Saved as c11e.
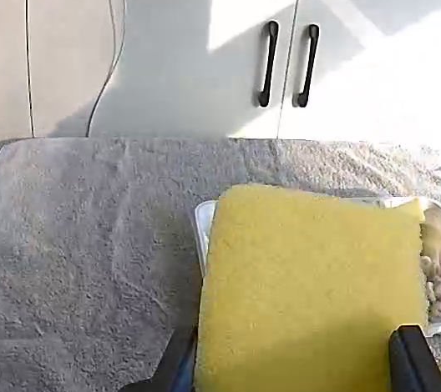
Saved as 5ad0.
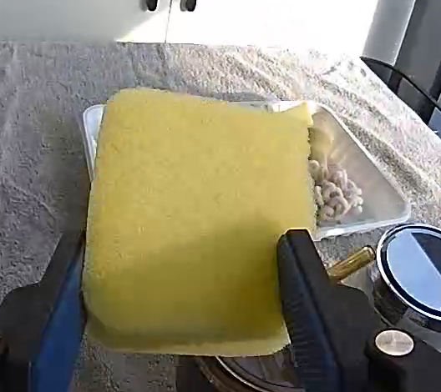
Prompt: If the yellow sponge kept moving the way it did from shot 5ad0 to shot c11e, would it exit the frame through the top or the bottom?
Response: The bottom

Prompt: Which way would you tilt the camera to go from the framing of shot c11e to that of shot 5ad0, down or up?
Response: Down

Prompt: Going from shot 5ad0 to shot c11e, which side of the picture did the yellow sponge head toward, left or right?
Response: Right

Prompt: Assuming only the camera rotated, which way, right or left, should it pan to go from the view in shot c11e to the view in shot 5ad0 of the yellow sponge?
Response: Right

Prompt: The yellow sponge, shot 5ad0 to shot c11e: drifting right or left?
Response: Right

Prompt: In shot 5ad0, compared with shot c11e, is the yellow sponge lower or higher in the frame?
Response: Higher

